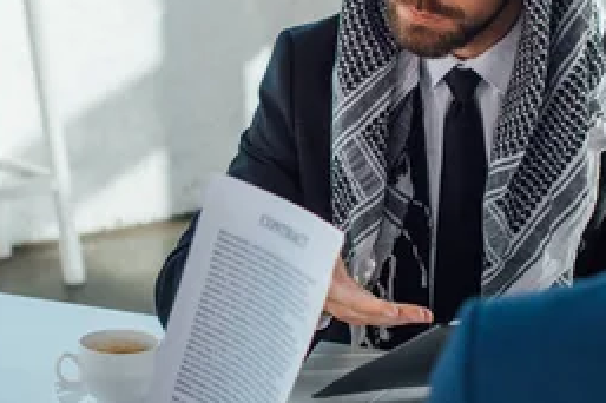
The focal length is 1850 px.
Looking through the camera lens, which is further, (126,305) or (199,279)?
(126,305)

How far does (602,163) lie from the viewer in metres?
2.35

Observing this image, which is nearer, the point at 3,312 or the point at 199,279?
the point at 199,279

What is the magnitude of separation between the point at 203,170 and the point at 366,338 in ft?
9.58

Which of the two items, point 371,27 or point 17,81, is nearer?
point 371,27

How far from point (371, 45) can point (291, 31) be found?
0.16m

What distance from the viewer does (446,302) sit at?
2359 millimetres

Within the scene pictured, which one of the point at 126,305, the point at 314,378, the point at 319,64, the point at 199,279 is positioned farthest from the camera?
the point at 126,305

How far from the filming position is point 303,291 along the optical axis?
5.07ft

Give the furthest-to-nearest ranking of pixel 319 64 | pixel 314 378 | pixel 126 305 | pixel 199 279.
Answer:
pixel 126 305 → pixel 319 64 → pixel 314 378 → pixel 199 279

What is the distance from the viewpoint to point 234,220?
158 centimetres

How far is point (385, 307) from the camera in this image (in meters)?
2.00

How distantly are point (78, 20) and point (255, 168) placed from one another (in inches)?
97.8

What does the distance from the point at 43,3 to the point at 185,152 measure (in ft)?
2.13

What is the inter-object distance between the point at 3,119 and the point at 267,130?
2.43m

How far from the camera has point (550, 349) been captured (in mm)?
1001

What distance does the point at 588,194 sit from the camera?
2.24 meters

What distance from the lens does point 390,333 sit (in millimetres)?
2301

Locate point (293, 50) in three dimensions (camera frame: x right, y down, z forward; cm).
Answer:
(-1, -20, 244)

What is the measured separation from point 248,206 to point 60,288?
3065mm

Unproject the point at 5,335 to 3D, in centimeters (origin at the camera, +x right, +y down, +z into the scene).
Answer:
(-34, 15, 213)

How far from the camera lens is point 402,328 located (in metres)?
2.30

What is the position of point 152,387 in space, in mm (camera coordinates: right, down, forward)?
(-135, 167, 1660)
